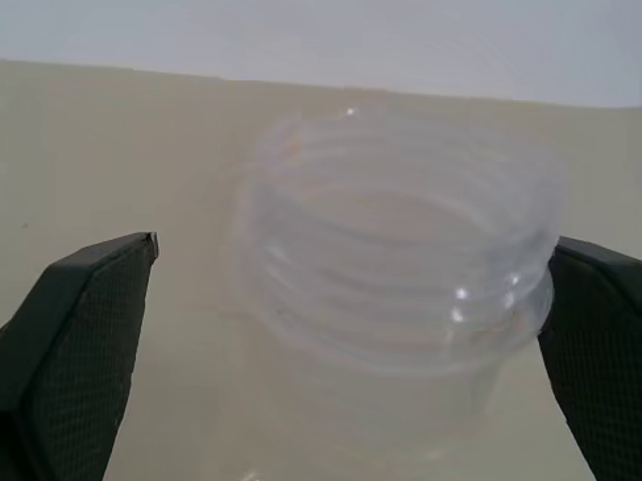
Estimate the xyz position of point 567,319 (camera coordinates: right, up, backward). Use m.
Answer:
(0.039, -0.013, -0.085)

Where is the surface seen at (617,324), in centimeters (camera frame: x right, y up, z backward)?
(4.1, -1.2, -7.5)

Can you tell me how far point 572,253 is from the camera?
0.084 m

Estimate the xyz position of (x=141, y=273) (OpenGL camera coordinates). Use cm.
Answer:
(-3.3, -0.6, -9.4)

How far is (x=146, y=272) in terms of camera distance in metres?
0.098

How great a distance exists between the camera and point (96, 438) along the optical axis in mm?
72

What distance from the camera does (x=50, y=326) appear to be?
6.2 centimetres

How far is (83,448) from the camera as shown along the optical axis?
0.068 meters

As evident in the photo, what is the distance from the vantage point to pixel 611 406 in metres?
0.075

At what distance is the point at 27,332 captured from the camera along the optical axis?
0.061 m

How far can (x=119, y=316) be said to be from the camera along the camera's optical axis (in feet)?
0.266

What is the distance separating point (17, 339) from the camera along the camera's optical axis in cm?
6.0
